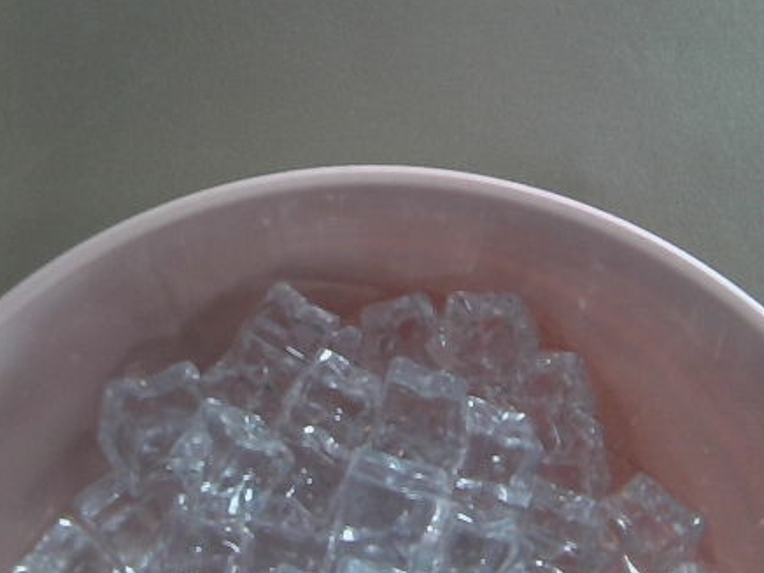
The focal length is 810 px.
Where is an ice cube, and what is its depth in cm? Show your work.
Position in the image: (421, 417)
Edges: (413, 459), (437, 371)
Size in the image = √((437 - 413)² + (459 - 371)²) = 91 px
True size ≈ 2.1 cm
Depth = focal length · true size / size in the image = 810 · 2.1 / 91 = 18.7 cm
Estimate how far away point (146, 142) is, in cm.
24.6
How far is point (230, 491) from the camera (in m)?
0.189
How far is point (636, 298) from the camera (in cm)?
15.4
